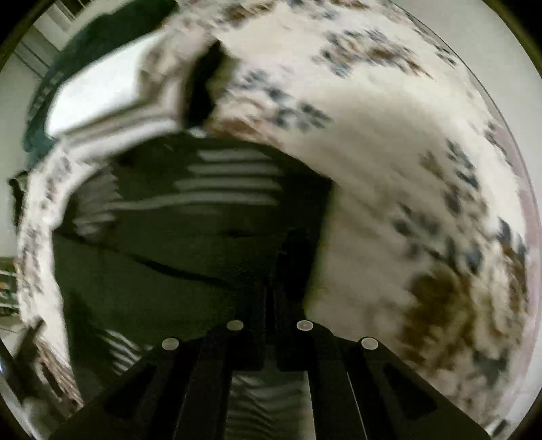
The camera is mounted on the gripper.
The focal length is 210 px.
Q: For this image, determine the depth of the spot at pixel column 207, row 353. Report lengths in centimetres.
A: roughly 6.3 cm
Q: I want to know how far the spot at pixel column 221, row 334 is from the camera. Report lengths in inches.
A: roughly 2.9 in
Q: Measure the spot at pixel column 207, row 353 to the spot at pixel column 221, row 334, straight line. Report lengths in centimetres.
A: roughly 1.2 cm
